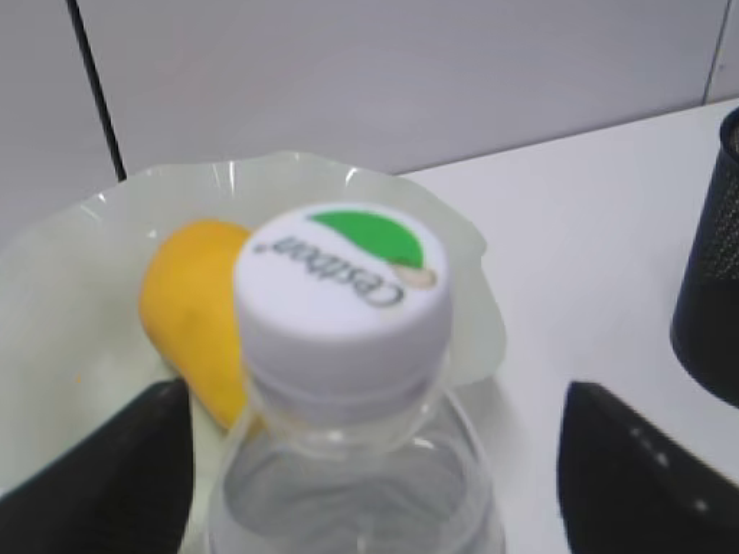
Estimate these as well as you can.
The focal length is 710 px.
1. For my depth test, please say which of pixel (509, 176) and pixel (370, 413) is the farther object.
Pixel (509, 176)
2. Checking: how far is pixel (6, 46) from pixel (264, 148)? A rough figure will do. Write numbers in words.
Five inches
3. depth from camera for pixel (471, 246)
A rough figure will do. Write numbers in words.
Twelve inches
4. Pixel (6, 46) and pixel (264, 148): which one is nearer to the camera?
Pixel (6, 46)
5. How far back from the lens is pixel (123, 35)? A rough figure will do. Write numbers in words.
Thirteen inches
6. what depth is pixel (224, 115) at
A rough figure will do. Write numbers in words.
Fifteen inches
